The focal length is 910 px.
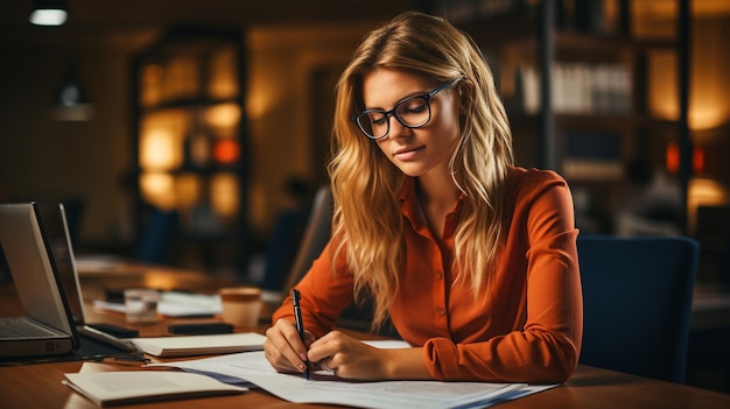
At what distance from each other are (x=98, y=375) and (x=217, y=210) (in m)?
6.83

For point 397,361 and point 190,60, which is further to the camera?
point 190,60

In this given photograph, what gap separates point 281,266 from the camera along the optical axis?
3885 mm

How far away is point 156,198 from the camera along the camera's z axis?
10008 millimetres

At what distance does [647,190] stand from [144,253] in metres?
3.31

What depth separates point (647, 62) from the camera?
16.4 ft

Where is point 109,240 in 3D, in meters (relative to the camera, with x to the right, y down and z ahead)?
(-2.61, 0.37, 9.27)

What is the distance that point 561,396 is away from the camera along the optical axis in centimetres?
133

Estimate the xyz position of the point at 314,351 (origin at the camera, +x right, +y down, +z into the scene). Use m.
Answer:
(-0.08, 0.23, 1.43)

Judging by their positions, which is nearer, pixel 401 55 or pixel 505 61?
pixel 401 55

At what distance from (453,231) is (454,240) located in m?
0.03

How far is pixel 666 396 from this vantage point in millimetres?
1321

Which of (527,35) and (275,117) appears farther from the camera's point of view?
(275,117)

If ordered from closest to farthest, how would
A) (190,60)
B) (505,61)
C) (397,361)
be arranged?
(397,361) < (505,61) < (190,60)

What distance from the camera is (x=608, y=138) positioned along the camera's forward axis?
4906mm

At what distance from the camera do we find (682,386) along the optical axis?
1410mm

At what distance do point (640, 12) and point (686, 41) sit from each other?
5.23m

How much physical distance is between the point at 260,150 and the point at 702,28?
213 inches

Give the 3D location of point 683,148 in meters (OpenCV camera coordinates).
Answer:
(1.62, -0.28, 4.62)

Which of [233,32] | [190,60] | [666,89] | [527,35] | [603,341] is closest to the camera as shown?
[603,341]

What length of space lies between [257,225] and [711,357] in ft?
27.9

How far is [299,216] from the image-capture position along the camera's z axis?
401cm

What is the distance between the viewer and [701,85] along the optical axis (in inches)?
392
